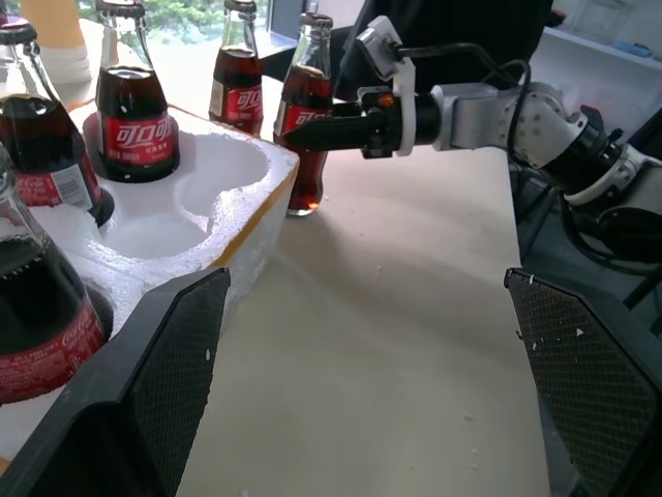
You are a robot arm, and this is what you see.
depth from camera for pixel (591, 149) Close to 34.2 cm.
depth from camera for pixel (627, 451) Close to 6.2 cm.
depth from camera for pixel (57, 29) Close to 48.9 cm.
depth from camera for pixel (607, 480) Close to 6.5 cm.
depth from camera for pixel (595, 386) Close to 6.9 cm.
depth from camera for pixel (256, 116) Close to 39.7 cm.
